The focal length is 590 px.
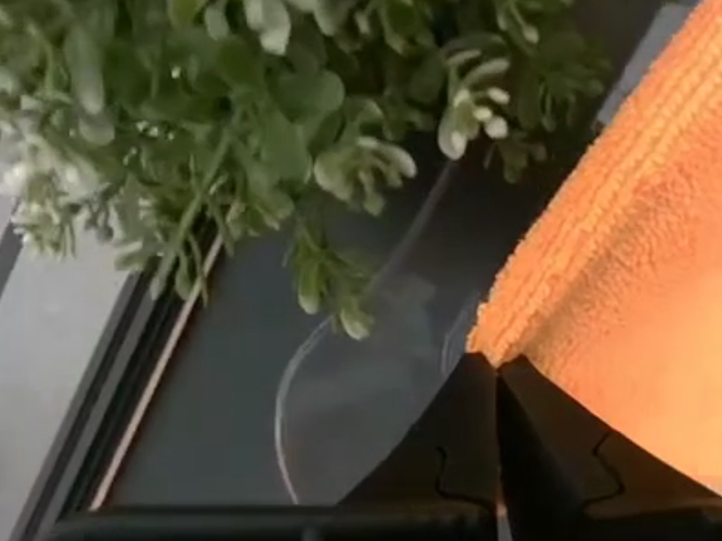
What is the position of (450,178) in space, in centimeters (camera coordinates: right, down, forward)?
(3.6, -3.7, 23.4)

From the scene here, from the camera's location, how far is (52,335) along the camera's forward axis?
1548mm

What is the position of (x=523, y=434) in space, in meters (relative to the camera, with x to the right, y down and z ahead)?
(0.022, 0.022, 0.077)

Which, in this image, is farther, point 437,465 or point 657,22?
point 657,22

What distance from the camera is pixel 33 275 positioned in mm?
1579

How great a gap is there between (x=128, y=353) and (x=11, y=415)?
61.29 inches

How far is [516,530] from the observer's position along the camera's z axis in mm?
85

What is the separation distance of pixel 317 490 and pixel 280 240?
0.11 metres

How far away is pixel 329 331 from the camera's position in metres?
0.26

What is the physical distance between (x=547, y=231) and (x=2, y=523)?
1.88 metres

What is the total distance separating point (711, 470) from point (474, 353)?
10.0 centimetres

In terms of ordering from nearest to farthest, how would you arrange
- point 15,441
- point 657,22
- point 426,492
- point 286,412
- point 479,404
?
point 426,492 → point 479,404 → point 657,22 → point 286,412 → point 15,441

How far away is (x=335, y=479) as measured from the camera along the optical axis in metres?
0.25

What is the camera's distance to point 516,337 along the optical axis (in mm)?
102

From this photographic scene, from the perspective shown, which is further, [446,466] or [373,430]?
[373,430]

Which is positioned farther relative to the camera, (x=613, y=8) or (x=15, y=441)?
(x=15, y=441)

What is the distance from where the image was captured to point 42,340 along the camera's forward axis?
5.119 feet

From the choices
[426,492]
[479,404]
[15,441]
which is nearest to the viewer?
[426,492]

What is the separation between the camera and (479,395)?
84 mm

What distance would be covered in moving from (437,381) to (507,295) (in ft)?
0.44

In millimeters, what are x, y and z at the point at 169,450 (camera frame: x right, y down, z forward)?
(-89, 85, 291)

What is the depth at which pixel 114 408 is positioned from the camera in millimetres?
290

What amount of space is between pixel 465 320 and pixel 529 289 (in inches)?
5.07
